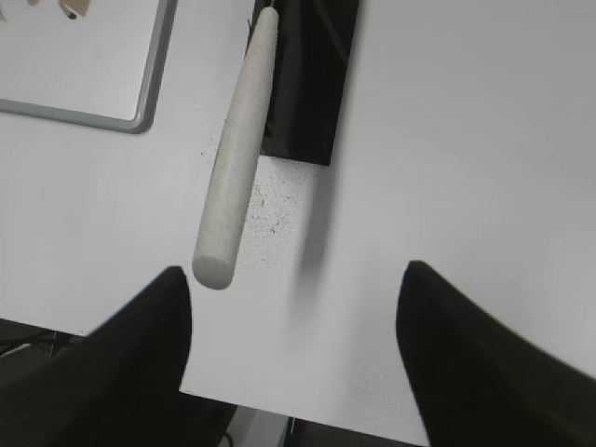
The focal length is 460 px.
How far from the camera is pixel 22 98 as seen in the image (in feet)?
1.18

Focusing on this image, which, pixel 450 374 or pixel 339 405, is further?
pixel 339 405

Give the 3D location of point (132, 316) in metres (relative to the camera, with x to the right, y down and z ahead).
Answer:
(-0.033, 0.022, 0.092)

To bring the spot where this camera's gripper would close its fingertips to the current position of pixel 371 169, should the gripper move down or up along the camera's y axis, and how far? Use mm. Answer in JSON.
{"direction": "up", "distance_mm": 53}

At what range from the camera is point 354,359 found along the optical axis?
1.110ft

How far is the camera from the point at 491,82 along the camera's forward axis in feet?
1.13

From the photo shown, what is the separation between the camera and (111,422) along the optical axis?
72mm

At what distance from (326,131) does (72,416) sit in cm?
30.1

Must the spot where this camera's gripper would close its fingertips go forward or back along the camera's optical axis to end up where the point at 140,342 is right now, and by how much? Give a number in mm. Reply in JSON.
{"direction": "back", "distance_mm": 35}

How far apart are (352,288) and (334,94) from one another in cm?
14.7

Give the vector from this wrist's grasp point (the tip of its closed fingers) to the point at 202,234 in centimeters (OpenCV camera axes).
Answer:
(-4.1, -1.3, 7.8)

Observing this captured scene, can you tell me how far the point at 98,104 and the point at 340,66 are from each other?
188 millimetres

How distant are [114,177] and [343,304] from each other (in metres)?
0.20

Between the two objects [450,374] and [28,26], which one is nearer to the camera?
[450,374]

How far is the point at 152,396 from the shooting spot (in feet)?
0.31

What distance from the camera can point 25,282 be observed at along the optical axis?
356 millimetres

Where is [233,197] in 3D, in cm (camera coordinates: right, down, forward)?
(-2.9, -0.3, 19.9)

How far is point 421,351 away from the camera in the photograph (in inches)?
4.11

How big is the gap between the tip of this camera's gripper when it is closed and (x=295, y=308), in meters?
0.23

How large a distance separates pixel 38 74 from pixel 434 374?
37.6cm

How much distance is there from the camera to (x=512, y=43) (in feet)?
1.14

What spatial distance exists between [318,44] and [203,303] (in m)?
0.21

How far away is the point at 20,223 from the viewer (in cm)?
35.9

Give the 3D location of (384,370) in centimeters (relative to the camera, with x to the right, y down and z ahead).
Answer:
(6.2, 12.0, 33.7)

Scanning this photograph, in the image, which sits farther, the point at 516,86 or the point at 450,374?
the point at 516,86
